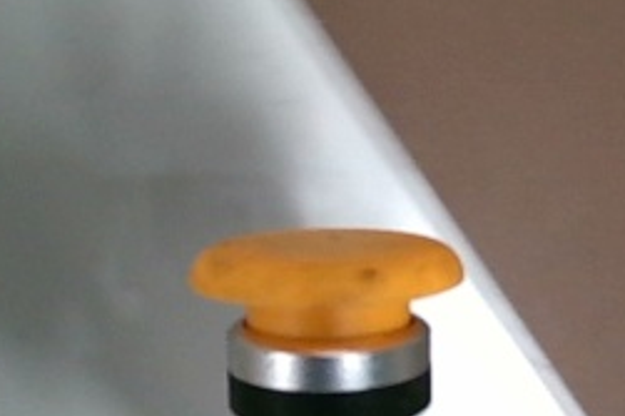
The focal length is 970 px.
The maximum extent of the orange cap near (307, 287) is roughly 4 cm.
